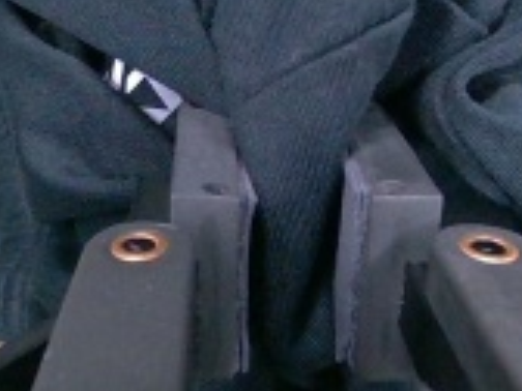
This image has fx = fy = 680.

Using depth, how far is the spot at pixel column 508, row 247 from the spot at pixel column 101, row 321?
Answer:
Roughly 4.6 cm.
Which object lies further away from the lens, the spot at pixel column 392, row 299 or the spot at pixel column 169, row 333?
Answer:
It would be the spot at pixel column 392, row 299.
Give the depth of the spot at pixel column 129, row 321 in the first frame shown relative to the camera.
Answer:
6.5 cm.
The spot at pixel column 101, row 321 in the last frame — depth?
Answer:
Around 6.5 cm.
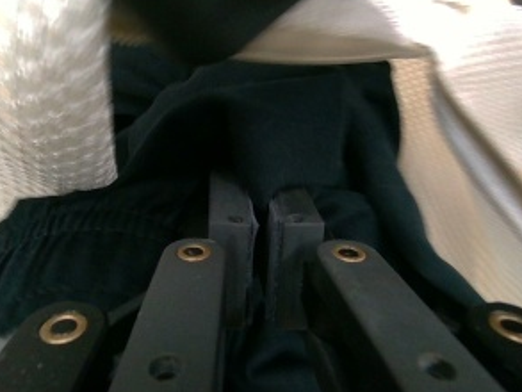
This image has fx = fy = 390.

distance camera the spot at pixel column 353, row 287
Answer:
The camera is 6.6 cm from the spot at pixel column 353, row 287.
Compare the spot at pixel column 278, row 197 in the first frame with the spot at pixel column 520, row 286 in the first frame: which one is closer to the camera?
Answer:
I'd say the spot at pixel column 520, row 286 in the first frame.
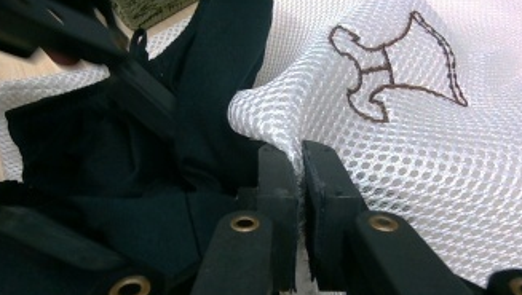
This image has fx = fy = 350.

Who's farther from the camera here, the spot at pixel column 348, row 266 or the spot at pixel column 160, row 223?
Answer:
The spot at pixel column 160, row 223 lies farther out.
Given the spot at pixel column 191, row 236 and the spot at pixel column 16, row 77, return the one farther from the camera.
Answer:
The more distant is the spot at pixel column 16, row 77.
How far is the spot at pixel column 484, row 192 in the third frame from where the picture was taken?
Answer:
It's about 14.1 cm away.
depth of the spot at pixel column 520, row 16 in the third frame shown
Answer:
It's 25.3 cm away.
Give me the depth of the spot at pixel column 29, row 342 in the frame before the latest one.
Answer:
I'd say 5.3 cm.
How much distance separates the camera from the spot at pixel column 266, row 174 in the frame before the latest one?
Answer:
About 9.3 cm.
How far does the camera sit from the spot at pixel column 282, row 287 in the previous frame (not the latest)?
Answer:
Looks like 8.6 cm.
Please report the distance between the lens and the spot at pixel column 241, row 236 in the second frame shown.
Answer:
Its depth is about 8.1 cm.
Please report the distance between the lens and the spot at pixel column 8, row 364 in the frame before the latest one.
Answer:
Looks like 5.0 cm.
